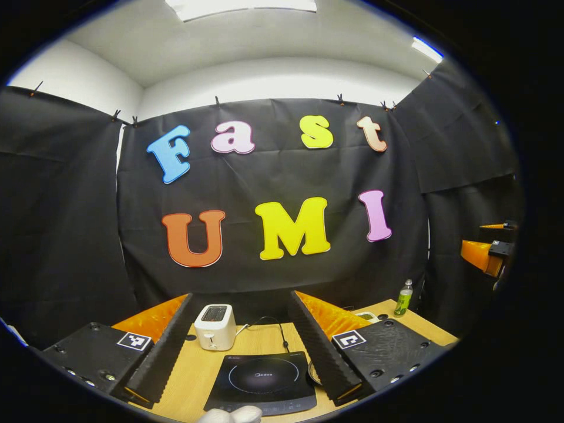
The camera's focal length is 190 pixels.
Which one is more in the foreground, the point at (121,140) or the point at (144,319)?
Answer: The point at (144,319).
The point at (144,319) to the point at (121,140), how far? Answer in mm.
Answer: Approximately 1252 mm.
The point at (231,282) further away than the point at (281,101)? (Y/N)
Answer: N.
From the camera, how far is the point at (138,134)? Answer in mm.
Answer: Approximately 788 mm.
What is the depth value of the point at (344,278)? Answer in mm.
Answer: Approximately 862 mm.
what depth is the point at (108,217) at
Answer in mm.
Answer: Approximately 621 mm.
